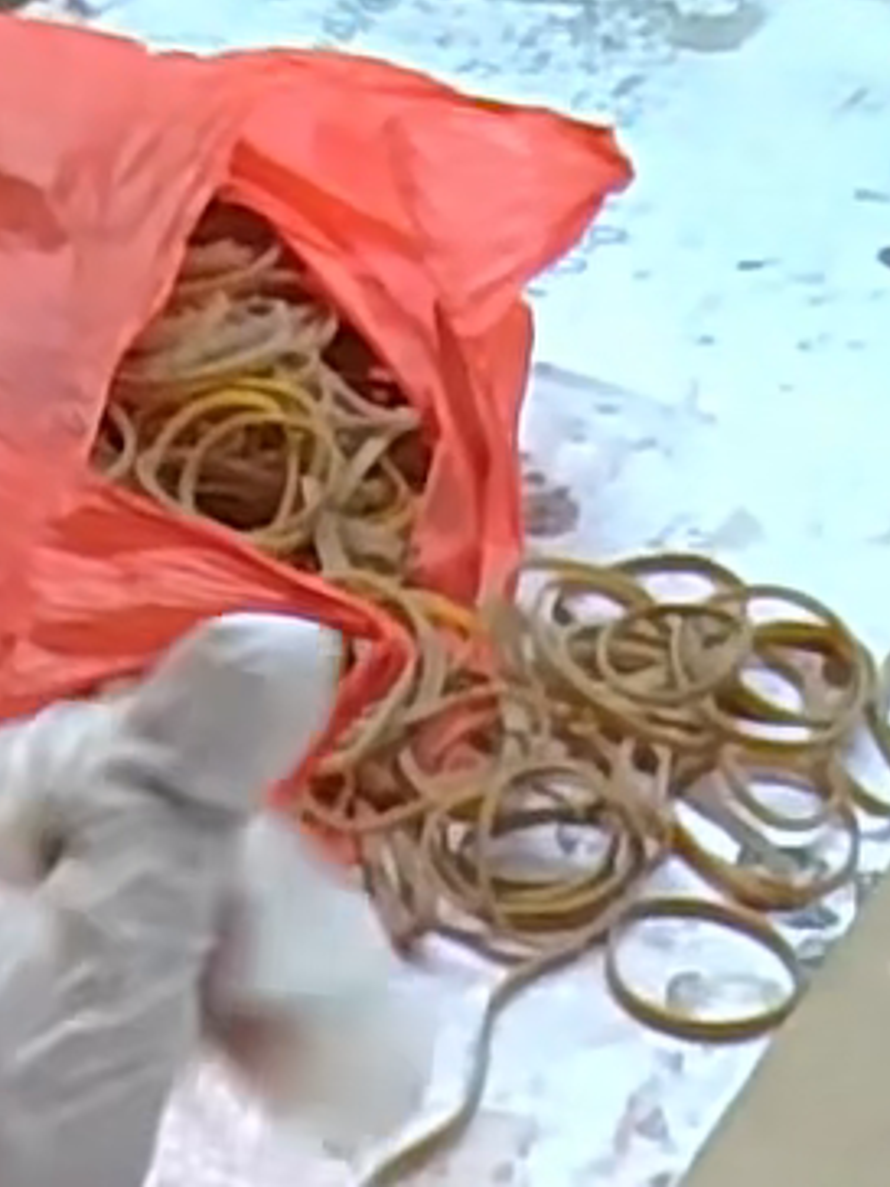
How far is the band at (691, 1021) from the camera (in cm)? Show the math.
Endpoints: (604, 972), (805, 973)
Real size ≈ 5.1 cm
Size in pixels = √((805 − 604)² + (973 − 972)²) = 201 px
Focal length ≈ 1940 px
Distance from the camera = focal length × real size ÷ size in pixels = 1940 × 5.1 ÷ 201 = 49.2 cm
